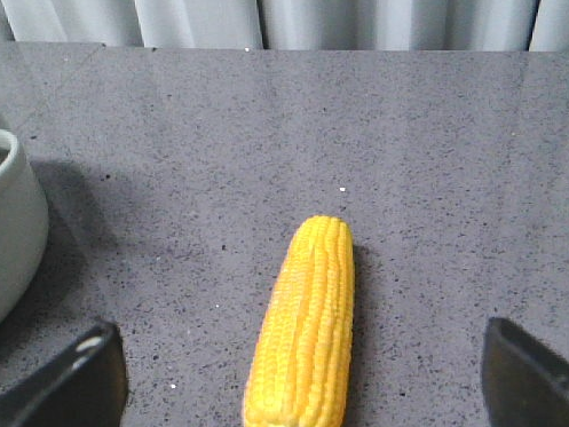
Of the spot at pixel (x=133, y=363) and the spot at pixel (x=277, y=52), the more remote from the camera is the spot at pixel (x=277, y=52).
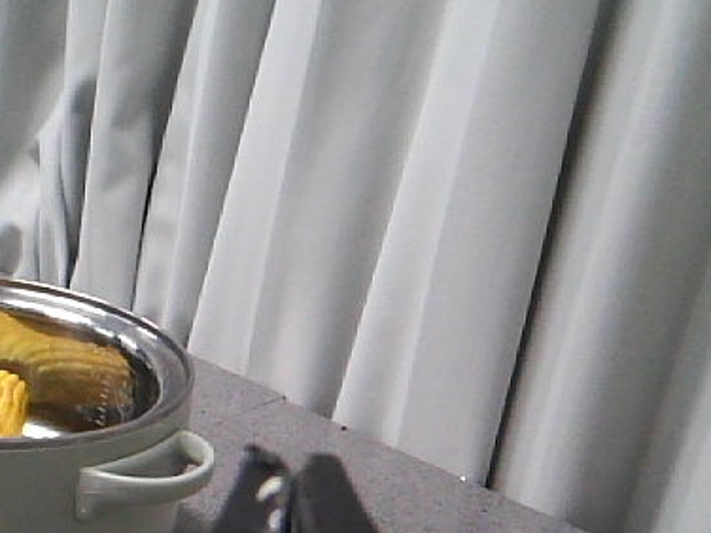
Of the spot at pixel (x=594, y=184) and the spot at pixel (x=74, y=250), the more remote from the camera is the spot at pixel (x=74, y=250).
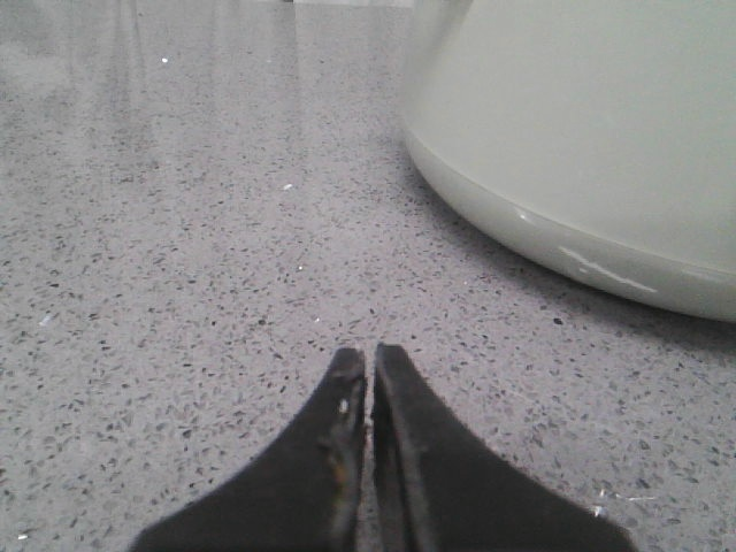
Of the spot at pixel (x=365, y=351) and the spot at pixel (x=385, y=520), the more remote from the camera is the spot at pixel (x=365, y=351).
